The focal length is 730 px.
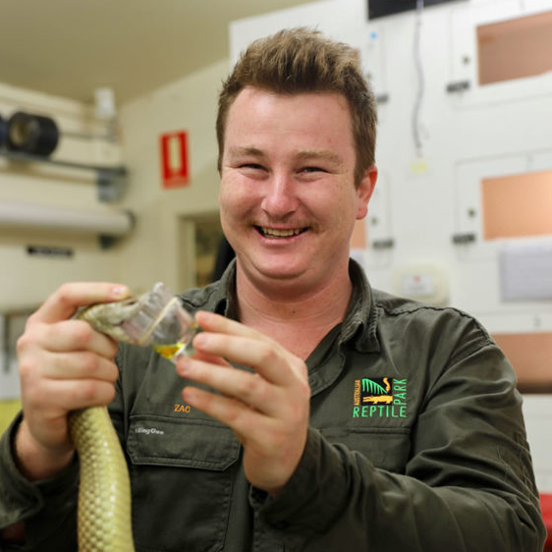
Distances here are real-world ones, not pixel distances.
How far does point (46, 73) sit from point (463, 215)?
2936 millimetres

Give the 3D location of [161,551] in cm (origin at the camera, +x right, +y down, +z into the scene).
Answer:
(-19, 46, 123)

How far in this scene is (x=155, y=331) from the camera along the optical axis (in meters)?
0.81

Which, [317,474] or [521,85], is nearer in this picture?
[317,474]

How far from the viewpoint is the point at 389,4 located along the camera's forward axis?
2965 millimetres

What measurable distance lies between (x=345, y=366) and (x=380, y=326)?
118mm

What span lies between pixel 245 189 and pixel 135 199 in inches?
161

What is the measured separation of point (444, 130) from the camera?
2.89 metres

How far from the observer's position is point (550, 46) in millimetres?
2731

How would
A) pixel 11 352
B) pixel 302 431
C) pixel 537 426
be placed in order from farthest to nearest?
pixel 11 352
pixel 537 426
pixel 302 431

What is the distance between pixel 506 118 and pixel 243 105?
1.75 meters

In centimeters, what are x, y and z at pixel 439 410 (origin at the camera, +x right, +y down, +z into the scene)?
(26, 21, 116)

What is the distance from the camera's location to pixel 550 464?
2600mm

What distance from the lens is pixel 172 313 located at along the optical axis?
81 cm

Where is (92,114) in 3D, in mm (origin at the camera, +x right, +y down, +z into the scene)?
(-1287, -1135, 5135)

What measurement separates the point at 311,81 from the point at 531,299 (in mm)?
1696

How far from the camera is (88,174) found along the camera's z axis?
16.7ft

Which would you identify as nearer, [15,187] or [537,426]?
[537,426]

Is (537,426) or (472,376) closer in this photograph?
(472,376)

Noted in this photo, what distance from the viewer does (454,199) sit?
2.86 m

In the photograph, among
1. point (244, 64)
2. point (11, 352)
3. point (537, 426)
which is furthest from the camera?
point (11, 352)

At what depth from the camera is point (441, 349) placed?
1278 mm

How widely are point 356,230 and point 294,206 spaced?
5.96 ft
